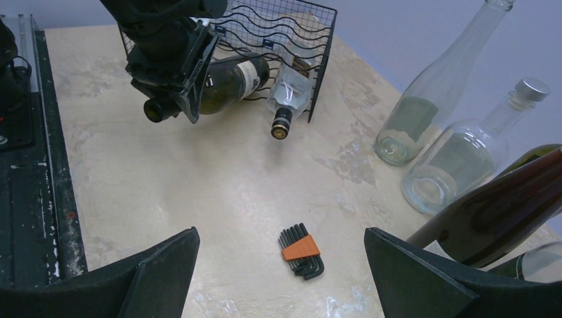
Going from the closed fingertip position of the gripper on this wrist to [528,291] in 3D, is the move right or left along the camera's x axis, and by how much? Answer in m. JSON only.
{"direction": "right", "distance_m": 0.045}

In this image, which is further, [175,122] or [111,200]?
[175,122]

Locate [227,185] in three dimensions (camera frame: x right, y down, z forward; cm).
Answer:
(-9.2, 3.6, 45.1)

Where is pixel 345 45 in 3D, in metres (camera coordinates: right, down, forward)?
(0.173, -0.341, 0.833)

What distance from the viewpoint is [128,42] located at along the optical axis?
600mm

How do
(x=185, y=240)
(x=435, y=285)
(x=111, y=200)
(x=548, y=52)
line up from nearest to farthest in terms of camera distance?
(x=435, y=285) < (x=185, y=240) < (x=111, y=200) < (x=548, y=52)

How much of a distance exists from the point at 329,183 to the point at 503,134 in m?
0.254

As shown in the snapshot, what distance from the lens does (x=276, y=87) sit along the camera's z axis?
0.535m

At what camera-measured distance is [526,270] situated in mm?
319

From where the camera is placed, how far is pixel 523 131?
0.537m

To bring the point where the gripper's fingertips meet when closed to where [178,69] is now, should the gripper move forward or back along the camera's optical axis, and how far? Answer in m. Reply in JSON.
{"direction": "forward", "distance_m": 0.172}

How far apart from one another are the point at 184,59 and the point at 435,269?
0.321 meters

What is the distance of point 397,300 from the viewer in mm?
105

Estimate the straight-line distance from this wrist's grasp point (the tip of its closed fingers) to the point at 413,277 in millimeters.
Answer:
69

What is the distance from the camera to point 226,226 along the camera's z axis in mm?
408

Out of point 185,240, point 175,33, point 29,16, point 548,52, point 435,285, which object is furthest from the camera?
point 29,16

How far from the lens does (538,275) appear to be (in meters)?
0.309

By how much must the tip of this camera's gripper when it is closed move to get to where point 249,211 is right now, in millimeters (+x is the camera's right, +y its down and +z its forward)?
(-52, 36, 284)

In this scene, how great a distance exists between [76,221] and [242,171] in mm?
234

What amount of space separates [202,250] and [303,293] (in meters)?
0.143

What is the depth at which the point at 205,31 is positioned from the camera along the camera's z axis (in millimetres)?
340

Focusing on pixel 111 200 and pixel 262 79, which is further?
pixel 262 79

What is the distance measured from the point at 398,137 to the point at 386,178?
0.077 m

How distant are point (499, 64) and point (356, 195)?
37.9 centimetres

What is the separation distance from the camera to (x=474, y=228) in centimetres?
30.0

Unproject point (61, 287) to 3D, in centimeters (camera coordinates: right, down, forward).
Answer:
(-5.1, 2.8, 6.5)

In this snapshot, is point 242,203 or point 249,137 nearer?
point 242,203
